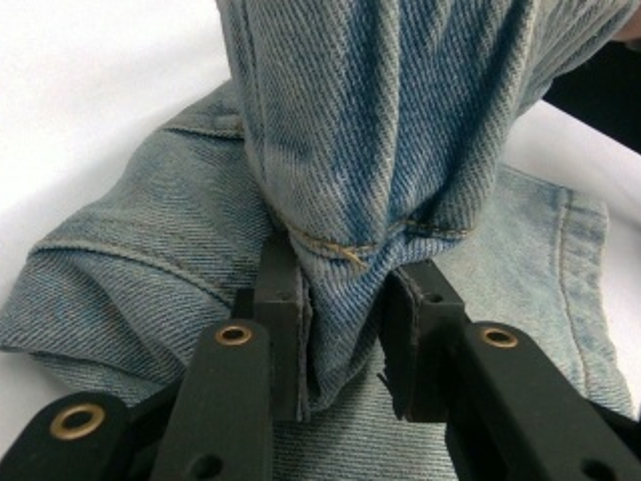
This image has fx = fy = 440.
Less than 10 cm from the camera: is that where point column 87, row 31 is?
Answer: no
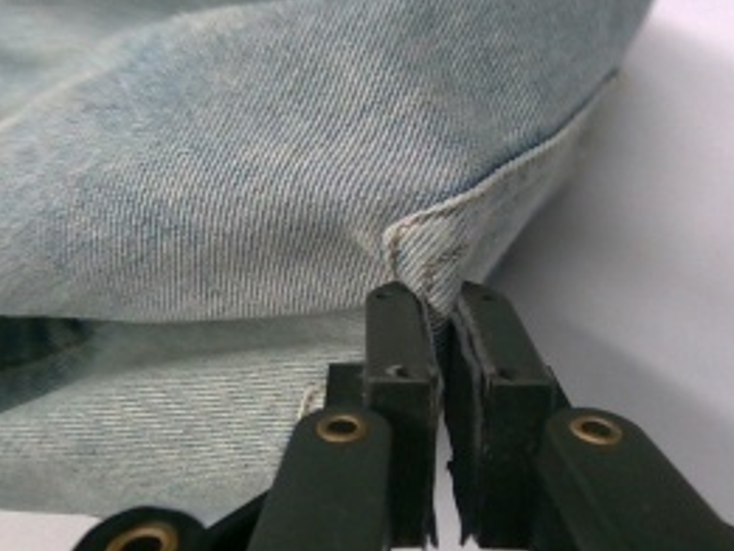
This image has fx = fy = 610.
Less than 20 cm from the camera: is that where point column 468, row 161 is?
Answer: yes
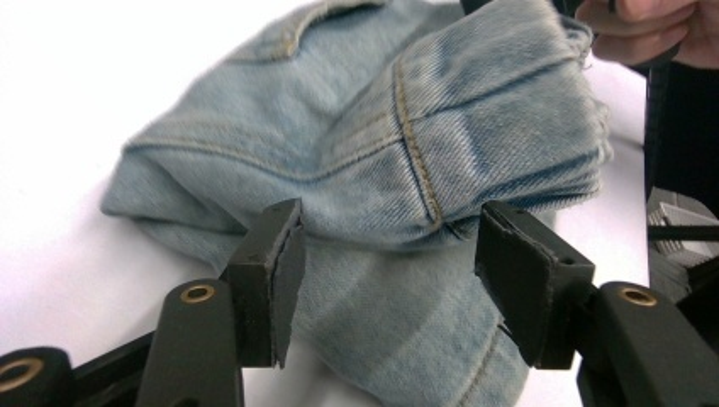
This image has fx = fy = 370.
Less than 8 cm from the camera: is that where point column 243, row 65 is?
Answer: no
